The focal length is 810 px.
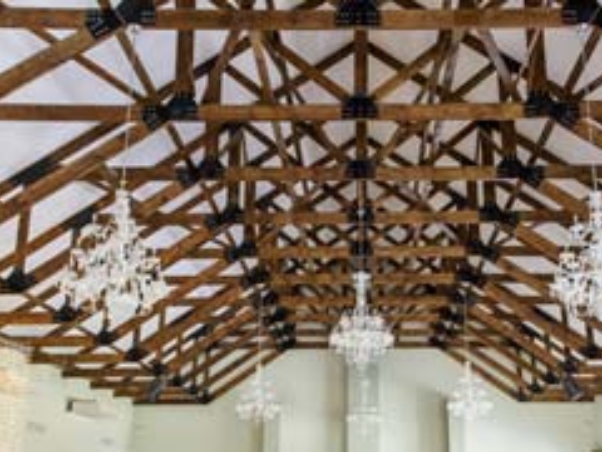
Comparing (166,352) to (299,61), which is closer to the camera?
(299,61)

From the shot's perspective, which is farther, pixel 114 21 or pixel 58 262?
pixel 58 262

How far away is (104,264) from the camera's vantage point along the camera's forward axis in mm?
4600

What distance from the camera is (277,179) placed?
6287 millimetres

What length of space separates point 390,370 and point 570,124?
405 inches

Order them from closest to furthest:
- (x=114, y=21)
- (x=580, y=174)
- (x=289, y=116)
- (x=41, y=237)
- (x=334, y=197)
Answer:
(x=114, y=21) < (x=289, y=116) < (x=580, y=174) < (x=41, y=237) < (x=334, y=197)

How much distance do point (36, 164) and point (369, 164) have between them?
275 cm

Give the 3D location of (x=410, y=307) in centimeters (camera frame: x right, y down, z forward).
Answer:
(165, 122, 1203)

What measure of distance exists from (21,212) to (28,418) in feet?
20.1

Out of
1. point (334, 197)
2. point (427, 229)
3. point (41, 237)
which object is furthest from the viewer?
point (427, 229)

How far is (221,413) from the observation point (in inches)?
610

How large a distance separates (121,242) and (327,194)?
577 cm

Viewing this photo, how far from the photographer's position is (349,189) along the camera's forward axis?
1085cm

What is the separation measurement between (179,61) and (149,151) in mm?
2374

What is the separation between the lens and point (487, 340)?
13.7 meters

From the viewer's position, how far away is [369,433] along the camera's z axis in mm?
14150

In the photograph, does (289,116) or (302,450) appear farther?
(302,450)

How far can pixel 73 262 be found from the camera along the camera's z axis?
5.09 metres

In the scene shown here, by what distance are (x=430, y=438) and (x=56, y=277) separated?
27.5ft

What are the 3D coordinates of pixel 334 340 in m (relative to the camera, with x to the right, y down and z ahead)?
(0.33, 1.07, 7.62)

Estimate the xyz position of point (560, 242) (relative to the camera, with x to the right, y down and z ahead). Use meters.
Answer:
(3.12, 0.20, 9.50)

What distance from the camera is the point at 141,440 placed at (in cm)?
1571

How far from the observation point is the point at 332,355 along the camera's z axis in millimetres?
15409
